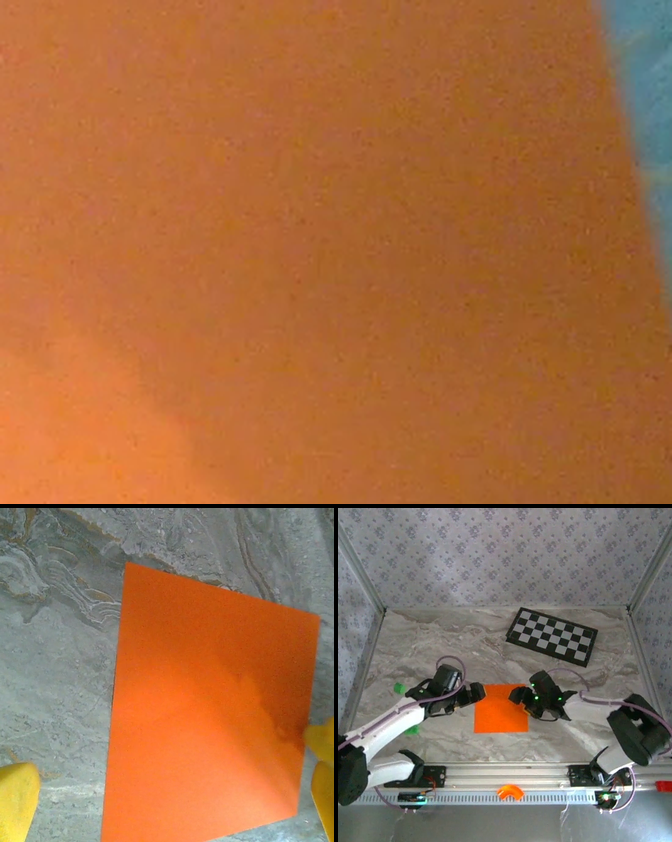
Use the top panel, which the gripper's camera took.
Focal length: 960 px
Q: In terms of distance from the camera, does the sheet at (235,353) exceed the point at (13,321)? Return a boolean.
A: false
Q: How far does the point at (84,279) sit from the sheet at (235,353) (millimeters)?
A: around 29 millimeters
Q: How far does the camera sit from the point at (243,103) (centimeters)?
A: around 11 centimeters
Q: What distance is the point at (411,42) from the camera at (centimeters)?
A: around 10 centimeters
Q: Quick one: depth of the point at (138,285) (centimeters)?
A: around 13 centimeters
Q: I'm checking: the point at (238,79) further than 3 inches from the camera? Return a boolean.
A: true
